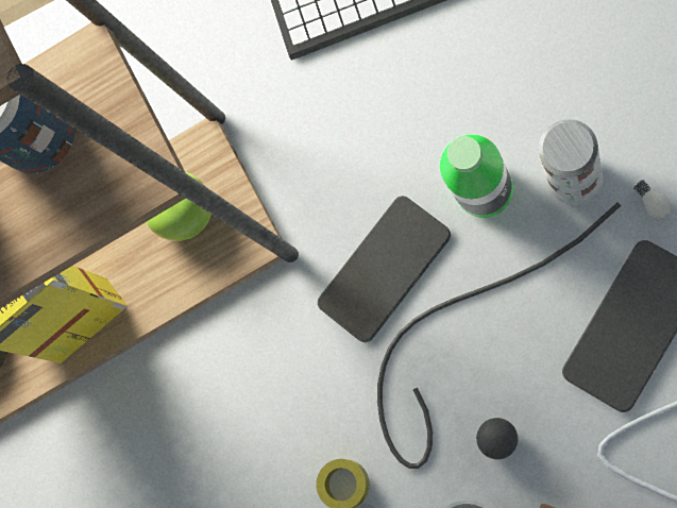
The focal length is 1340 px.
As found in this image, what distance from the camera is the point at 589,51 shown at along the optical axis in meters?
1.34

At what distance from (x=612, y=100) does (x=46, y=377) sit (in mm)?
643

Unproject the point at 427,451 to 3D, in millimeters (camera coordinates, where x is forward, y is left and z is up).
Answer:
(1301, -87, -192)

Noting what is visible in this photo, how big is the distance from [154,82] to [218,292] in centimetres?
24.6

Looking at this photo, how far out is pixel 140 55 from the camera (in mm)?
1192

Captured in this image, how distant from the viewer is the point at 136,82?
1108mm

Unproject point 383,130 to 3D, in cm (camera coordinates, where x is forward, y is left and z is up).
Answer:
(137.3, -4.6, 12.7)

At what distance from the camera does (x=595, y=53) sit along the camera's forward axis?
4.385 ft

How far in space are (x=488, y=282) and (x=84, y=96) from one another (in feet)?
1.46

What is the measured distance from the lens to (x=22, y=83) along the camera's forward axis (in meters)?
0.79

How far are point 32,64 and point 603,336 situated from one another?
583 mm

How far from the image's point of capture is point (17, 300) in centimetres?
121.9

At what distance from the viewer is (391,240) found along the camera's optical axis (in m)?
1.34

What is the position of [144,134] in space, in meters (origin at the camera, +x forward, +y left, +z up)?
(1.089, 0.157, 0.097)

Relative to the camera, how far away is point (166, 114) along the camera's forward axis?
4.694ft

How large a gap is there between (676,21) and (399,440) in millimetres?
499

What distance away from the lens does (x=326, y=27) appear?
4.555ft

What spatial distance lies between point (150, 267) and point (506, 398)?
0.39 metres
